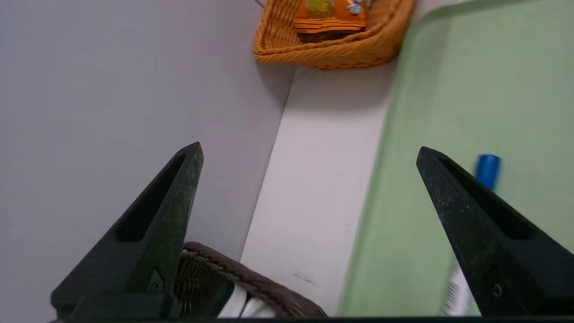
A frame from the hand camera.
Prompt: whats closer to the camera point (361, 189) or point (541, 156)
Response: Point (541, 156)

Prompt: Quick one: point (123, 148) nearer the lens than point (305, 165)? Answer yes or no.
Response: Yes

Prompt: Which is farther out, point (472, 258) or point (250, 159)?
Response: Point (250, 159)

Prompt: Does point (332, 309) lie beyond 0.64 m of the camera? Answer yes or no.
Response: No

